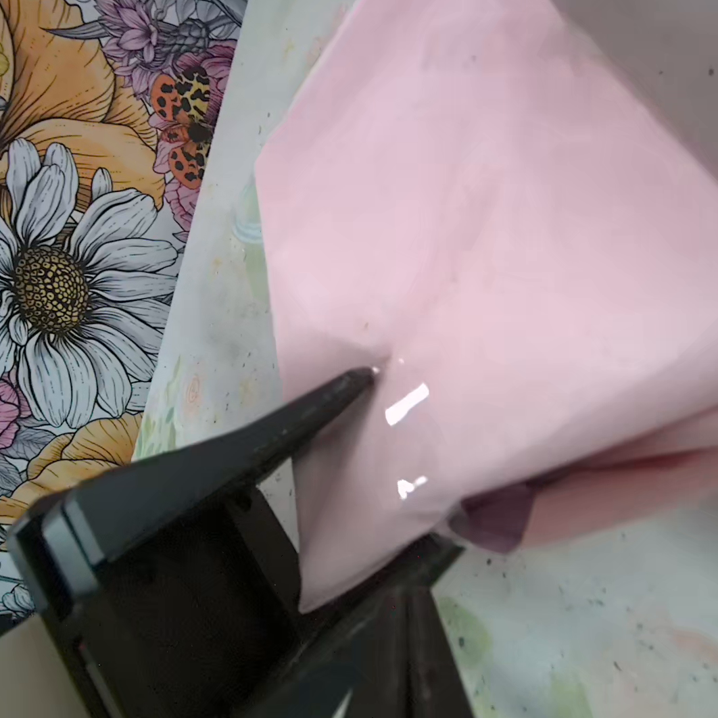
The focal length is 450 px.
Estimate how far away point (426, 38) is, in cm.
14.0
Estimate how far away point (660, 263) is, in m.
0.069
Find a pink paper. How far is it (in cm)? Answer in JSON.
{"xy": [510, 248], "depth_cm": 9.1}
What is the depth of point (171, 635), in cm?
12.0
